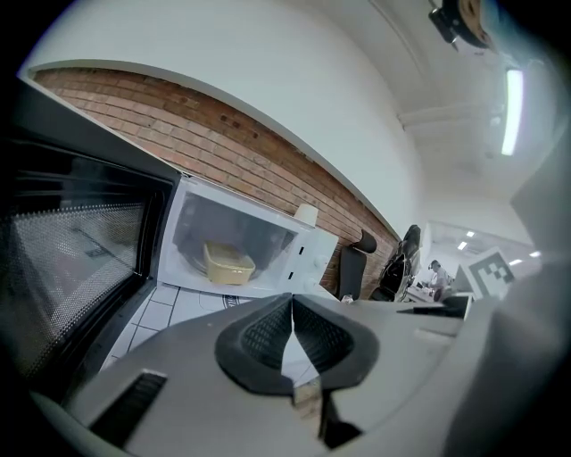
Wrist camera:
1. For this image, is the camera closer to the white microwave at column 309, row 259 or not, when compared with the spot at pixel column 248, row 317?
No.
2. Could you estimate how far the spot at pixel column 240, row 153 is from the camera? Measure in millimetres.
The depth is 644 millimetres.
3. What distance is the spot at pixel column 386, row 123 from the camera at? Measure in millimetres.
I'd say 1031 millimetres.
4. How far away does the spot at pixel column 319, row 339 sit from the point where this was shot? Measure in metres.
It's 0.071 metres away.
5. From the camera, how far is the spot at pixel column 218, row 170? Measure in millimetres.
It's about 613 millimetres away.
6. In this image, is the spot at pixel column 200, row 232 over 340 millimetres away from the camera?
Yes.
